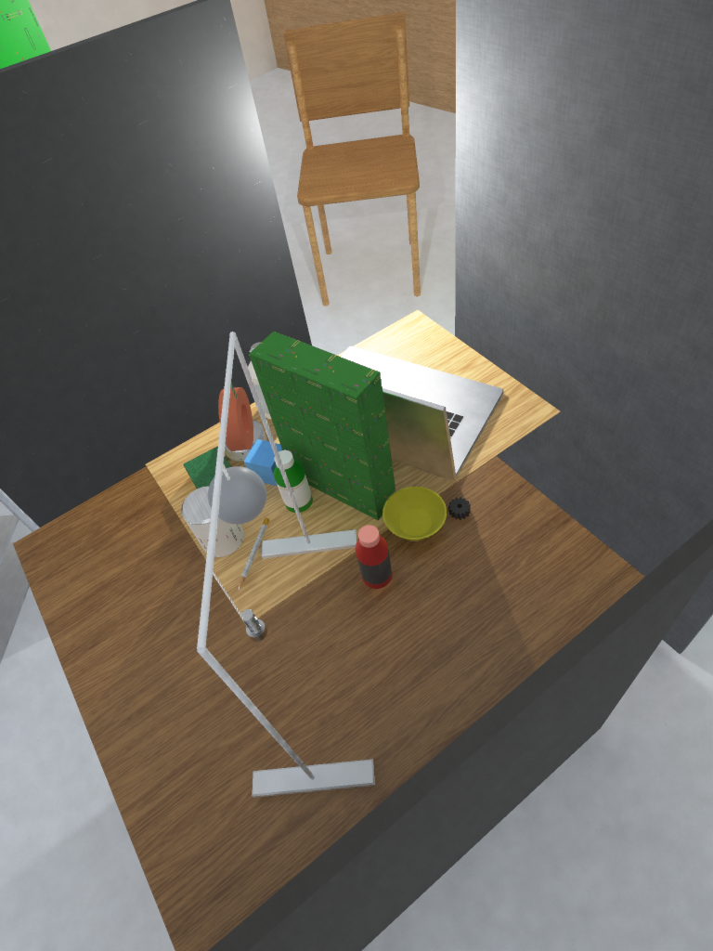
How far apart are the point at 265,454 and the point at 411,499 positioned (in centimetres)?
27.2

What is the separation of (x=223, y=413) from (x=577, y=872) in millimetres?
1230

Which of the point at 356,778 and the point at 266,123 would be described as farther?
the point at 266,123

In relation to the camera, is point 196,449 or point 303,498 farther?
point 196,449

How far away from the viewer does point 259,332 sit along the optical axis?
1464mm

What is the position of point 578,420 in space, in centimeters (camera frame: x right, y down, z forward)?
(48.1, -11.9, 129.4)

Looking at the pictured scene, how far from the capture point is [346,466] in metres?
0.944

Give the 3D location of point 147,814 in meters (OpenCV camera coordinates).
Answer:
(-0.275, 0.445, 0.785)

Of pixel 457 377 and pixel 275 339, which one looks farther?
pixel 457 377

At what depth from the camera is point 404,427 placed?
0.959 m

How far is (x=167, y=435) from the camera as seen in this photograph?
1487 millimetres

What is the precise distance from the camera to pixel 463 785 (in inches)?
25.39

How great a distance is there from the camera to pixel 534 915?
1190 millimetres

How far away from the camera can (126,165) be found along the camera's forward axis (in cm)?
106.6

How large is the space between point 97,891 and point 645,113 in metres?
1.773

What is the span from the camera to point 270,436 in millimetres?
782

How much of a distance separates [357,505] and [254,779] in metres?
0.443

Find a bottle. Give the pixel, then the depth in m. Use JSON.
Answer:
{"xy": [373, 557], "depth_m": 0.871}
